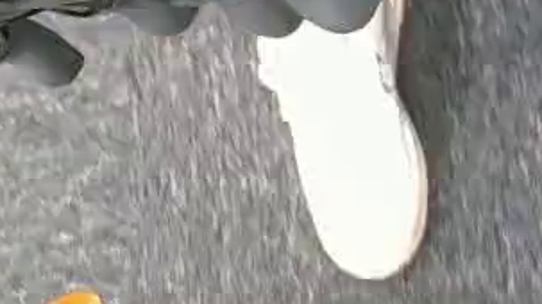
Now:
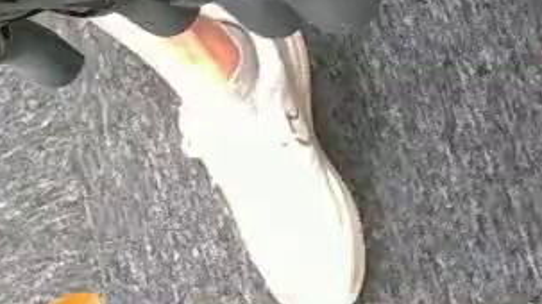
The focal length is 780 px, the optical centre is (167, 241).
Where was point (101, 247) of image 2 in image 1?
[143, 158]
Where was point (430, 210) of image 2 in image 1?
[506, 183]
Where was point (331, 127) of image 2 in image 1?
[416, 76]
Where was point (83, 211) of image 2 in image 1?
[129, 117]
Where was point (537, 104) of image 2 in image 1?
out of view
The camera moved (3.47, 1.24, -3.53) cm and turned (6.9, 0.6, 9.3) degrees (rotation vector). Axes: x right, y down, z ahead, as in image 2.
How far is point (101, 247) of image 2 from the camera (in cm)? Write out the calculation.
Same point in image 1: (143, 158)
Lens distortion: small
Corrected for the turn = (143, 158) rotated by (-6.9, -0.6, -9.3) degrees = (130, 257)
Disparity in x = 130 - 101 = 29 px
Pixels from centre = 130 - 167 = -37 px
Depth = (focal length * move right - pixels from centre * move ahead) / disparity = (780 * 3.47 - (-37) * (-3.53)) / 29 = (2706.6 - 130.61) / 29 = 2575.99 / 29 = 88.8 cm
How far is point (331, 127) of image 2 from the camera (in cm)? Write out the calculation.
Same point in image 1: (416, 76)
Lens distortion: small
Corrected for the turn = (416, 76) rotated by (-6.9, -0.6, -9.3) degrees = (380, 136)
Disparity in x = 380 - 331 = 49 px
Pixels from centre = 380 - 167 = 213 px
Depth = (focal length * move right - pixels from centre * move ahead) / disparity = (780 * 3.47 - 213 * (-3.53)) / 49 = (2706.6 - (-751.89)) / 49 = 3458.49 / 49 = 70.6 cm
